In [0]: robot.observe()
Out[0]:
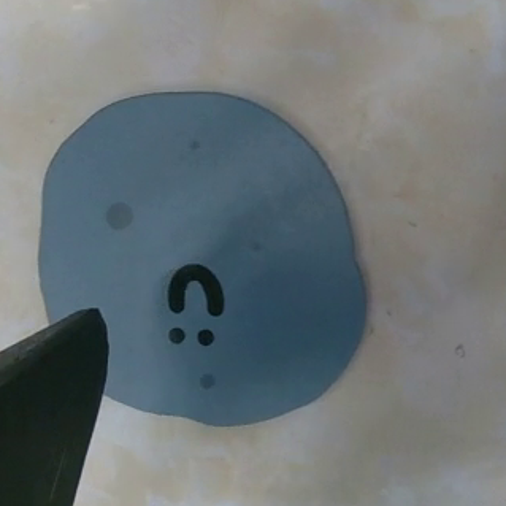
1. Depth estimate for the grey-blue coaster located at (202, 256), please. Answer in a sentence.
Looking through the camera, the grey-blue coaster located at (202, 256) is about 174 mm away.
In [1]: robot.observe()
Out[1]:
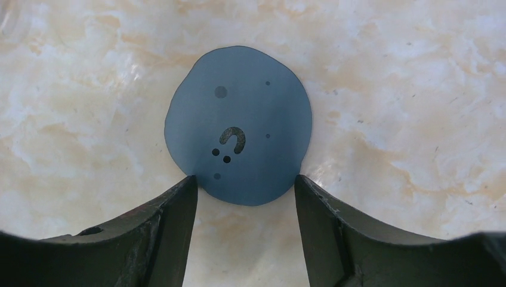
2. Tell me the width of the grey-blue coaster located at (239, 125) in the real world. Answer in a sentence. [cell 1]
From the image, the width of the grey-blue coaster located at (239, 125) is estimated at 82 mm.
